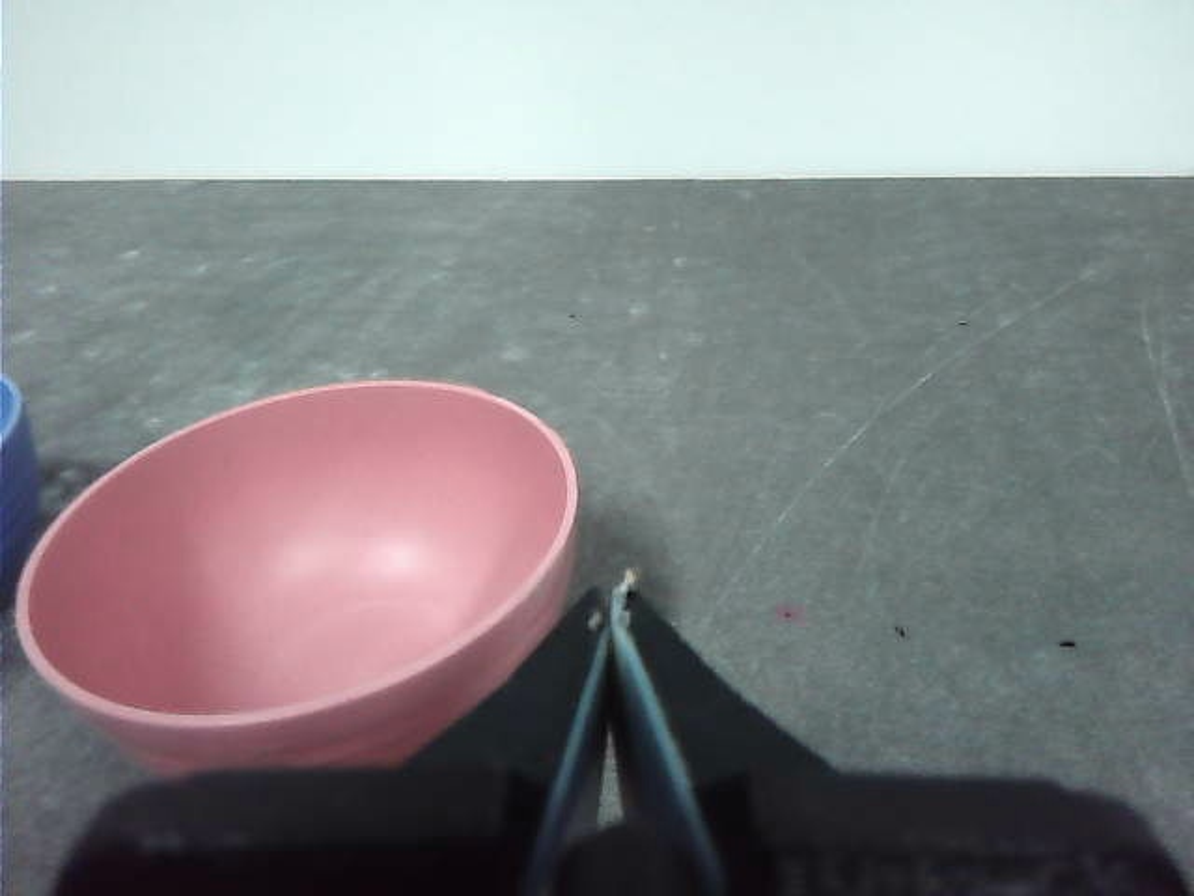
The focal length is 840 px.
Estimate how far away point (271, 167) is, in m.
0.804
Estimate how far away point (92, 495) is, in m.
0.254
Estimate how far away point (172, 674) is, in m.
0.254
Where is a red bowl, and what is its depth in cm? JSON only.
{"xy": [301, 583], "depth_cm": 30.1}
